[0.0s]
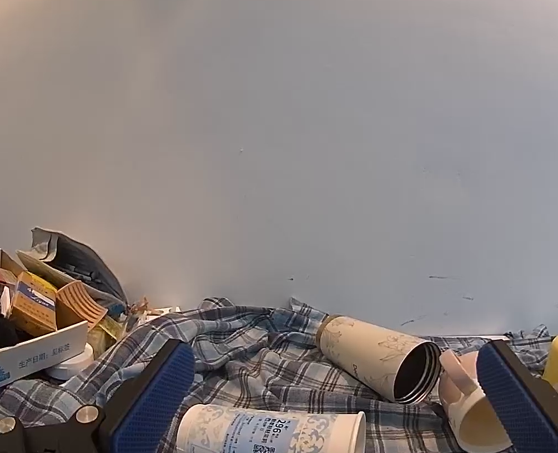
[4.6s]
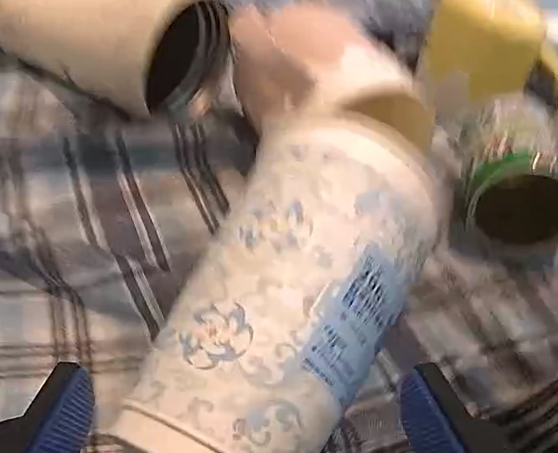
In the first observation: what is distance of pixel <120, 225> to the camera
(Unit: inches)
23.5

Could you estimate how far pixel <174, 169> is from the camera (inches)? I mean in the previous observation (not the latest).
22.8

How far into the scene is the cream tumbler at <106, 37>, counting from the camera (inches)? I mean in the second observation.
10.3

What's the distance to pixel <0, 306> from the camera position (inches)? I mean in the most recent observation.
8.3

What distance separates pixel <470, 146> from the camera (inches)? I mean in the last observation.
11.0

